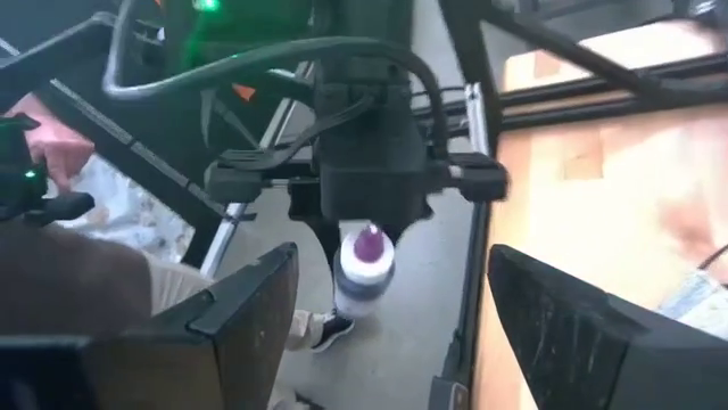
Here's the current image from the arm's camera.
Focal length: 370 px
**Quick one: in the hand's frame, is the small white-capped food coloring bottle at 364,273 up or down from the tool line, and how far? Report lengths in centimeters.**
4.9 cm down.

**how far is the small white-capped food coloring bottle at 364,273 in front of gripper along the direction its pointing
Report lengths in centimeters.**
7.8 cm.

